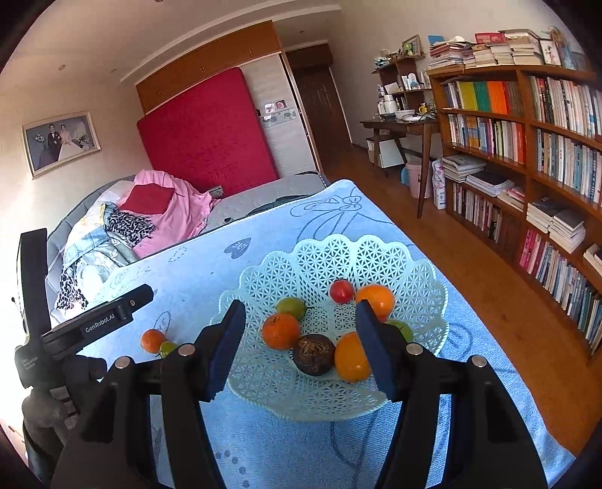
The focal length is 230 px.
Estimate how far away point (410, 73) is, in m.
1.482
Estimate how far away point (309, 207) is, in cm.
53.0
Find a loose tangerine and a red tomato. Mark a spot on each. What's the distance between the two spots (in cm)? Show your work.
Loose tangerine: pixel (152, 339), depth: about 26.6 cm
Red tomato: pixel (341, 290), depth: about 25.2 cm
Offset in the image plane: about 27.2 cm
Depth offset = 26.6 - 25.2 = 1.4 cm
Total distance = sqrt(offset in the image plane^2 + depth offset^2) = sqrt(27.2^2 + 1.4^2) = 27.2 cm
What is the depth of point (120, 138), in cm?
220.0
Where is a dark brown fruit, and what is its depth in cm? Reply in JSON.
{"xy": [313, 354], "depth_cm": 18.5}
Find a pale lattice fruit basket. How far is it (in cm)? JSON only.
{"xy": [376, 260], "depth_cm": 25.9}
